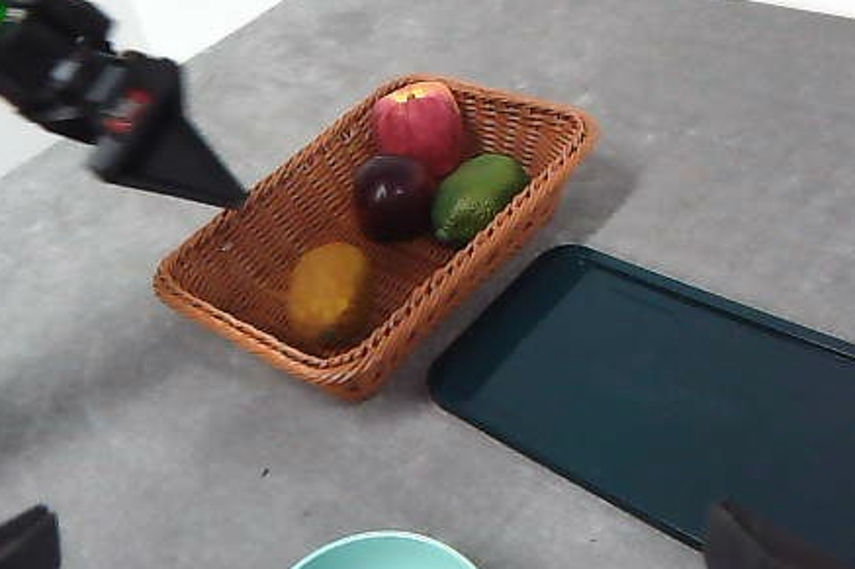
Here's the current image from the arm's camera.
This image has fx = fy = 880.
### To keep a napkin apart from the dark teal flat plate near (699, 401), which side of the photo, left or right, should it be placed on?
left

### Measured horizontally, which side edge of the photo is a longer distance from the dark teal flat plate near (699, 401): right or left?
left

